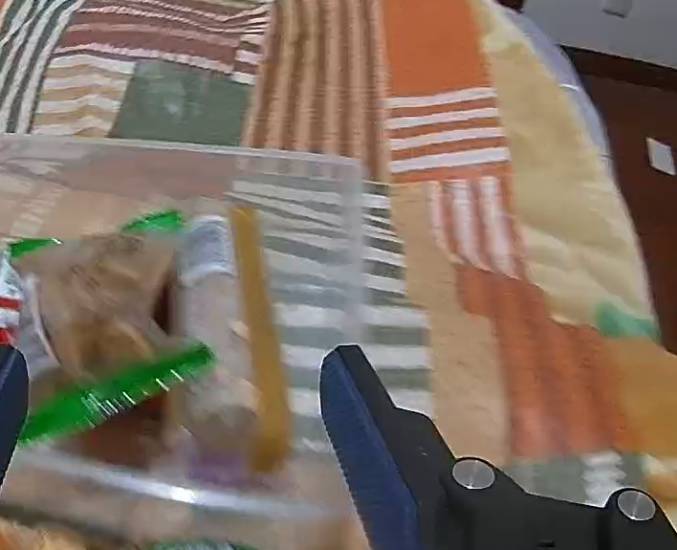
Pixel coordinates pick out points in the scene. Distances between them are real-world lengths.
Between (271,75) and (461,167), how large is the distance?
19.6 centimetres

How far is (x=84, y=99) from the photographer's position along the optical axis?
1.502 ft

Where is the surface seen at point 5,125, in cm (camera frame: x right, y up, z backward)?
(-29.5, 13.3, -45.7)

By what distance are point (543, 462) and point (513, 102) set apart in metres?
0.344

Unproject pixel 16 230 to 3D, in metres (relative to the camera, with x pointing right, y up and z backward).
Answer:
(-0.182, 0.024, -0.301)

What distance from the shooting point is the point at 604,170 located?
0.470m

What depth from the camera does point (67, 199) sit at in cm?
33.2

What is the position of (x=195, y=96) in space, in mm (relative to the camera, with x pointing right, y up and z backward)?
(-121, 156, -487)

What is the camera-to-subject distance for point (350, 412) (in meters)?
0.103

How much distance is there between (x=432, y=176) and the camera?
472mm

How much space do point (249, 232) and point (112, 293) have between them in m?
0.070

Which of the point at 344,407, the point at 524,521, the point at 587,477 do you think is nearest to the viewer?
the point at 524,521

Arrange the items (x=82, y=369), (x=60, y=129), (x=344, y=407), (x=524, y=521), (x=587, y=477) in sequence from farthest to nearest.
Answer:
1. (x=60, y=129)
2. (x=587, y=477)
3. (x=82, y=369)
4. (x=344, y=407)
5. (x=524, y=521)

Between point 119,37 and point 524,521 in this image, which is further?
point 119,37

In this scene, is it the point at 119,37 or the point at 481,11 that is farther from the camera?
the point at 481,11

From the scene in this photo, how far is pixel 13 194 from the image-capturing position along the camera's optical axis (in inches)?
12.78

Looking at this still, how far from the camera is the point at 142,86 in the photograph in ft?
1.559

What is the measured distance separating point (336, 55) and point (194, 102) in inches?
6.19

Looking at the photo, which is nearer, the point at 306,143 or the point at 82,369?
the point at 82,369

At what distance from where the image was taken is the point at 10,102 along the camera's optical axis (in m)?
0.466

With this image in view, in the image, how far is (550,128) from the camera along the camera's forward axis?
47.7cm

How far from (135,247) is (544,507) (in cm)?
17.7

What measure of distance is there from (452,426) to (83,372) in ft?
0.515
